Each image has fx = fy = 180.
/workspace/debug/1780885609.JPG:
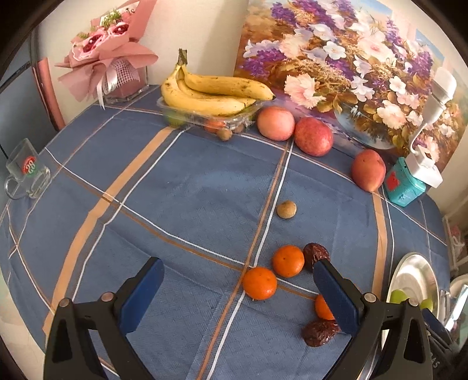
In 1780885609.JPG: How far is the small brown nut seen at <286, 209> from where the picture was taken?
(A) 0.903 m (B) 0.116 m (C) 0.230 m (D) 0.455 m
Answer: (C) 0.230 m
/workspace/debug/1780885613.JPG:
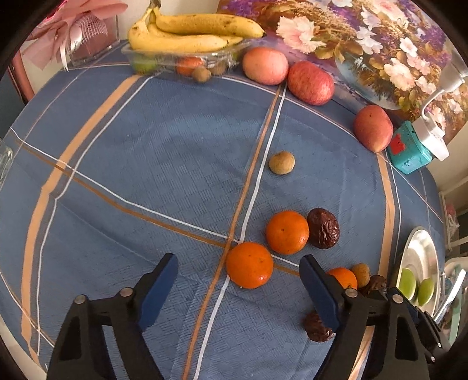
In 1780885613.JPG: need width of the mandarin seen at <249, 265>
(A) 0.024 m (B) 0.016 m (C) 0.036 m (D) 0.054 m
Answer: (C) 0.036 m
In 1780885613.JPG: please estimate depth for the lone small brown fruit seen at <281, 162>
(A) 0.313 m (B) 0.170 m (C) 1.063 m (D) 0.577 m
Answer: (B) 0.170 m
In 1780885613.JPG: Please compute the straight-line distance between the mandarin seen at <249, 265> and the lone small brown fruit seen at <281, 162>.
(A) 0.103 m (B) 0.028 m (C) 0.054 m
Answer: (A) 0.103 m
